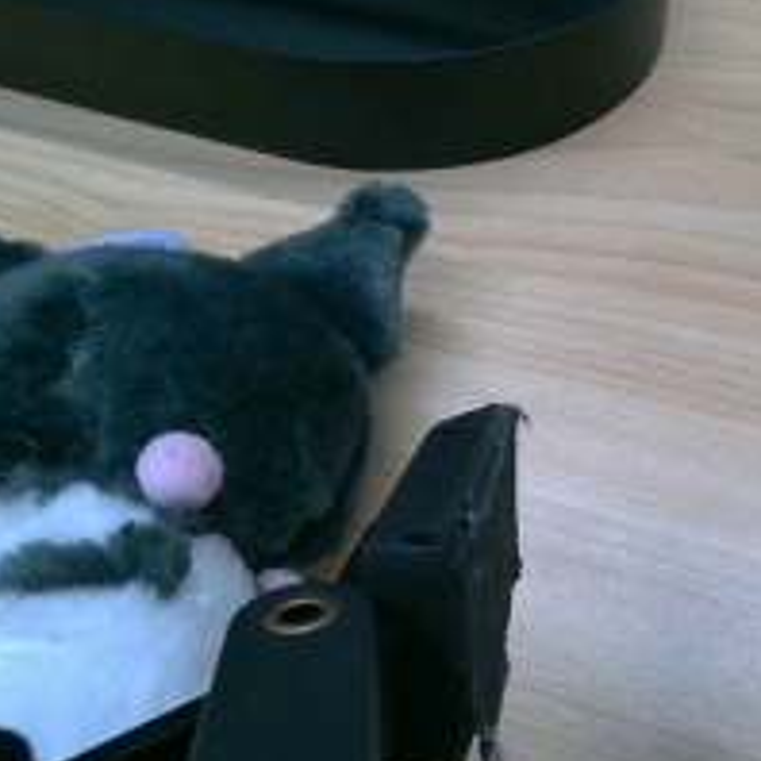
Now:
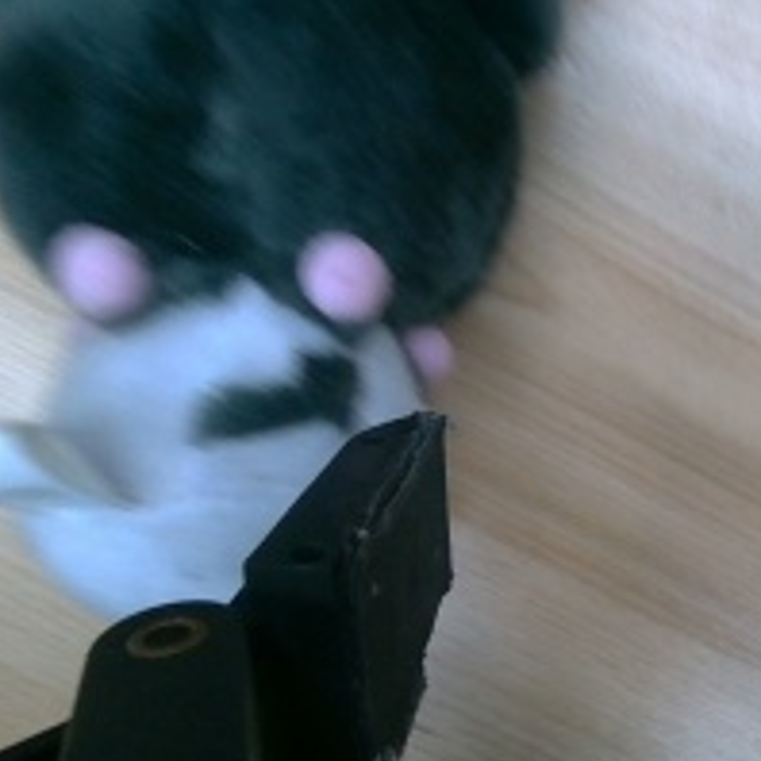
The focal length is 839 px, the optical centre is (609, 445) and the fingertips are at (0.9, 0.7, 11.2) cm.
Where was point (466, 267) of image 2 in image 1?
[322, 499]
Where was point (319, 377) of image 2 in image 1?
[142, 546]
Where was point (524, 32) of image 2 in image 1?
[371, 330]
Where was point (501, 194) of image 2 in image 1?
[353, 438]
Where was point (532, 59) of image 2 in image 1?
[376, 350]
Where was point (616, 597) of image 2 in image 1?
out of view
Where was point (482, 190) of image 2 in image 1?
[327, 422]
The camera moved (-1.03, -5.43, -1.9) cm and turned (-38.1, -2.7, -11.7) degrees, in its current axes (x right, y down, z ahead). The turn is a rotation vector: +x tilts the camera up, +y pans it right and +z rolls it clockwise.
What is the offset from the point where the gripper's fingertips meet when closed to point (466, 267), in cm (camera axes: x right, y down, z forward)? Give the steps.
Same point in image 1: (322, 499)
Lens distortion: small
Corrected for the turn = (322, 499) rotated by (38.1, 2.7, 11.7) degrees = (366, -198)
Parallax in y = -198 - 267 = -465 px
Pixels from centre = -198 - 445 = -643 px
Depth = (focal length * move down - pixels from centre * move ahead) / parallax = (839 * (-5.43) - (-643) * (-1.9)) / (-465) = (-4555.77 - 1221.7) / (-465) = -5777.47 / (-465) = 12.4 cm
Right of the camera = (x - centre x) * depth / focal length = (466 - 609) * 12.4 / 839 = -2.1 cm
Down from the camera = (y - centre y) * depth / focal length = (267 - 445) * 12.4 / 839 = -2.6 cm
Offset = (right, down, depth) - fingertips = (-2.1, -2.6, 12.4) - (0.9, 0.7, 11.2) = (-3.0, -3.3, 1.2) cm
Between the fingers? no
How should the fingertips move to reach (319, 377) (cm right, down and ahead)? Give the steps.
Same point in image 1: (142, 546)
Lens distortion: small
Corrected for the turn = (142, 546) rotated by (38.1, 2.7, 11.7) degrees = (157, -176)
Parallax in y = -176 - 377 = -553 px
Pixels from centre = -176 - 445 = -621 px
Depth = (focal length * move down - pixels from centre * move ahead) / parallax = (839 * (-5.43) - (-621) * (-1.9)) / (-553) = (-4555.77 - 1179.9) / (-553) = -5735.67 / (-553) = 10.4 cm
Right of the camera = (x - centre x) * depth / focal length = (319 - 609) * 10.4 / 839 = -3.6 cm
Down from the camera = (y - centre y) * depth / focal length = (377 - 445) * 10.4 / 839 = -0.8 cm
Offset = (right, down, depth) - fingertips = (-3.6, -0.8, 10.4) - (0.9, 0.7, 11.2) = (-4.5, -1.5, -0.8) cm
Between the fingers? maybe
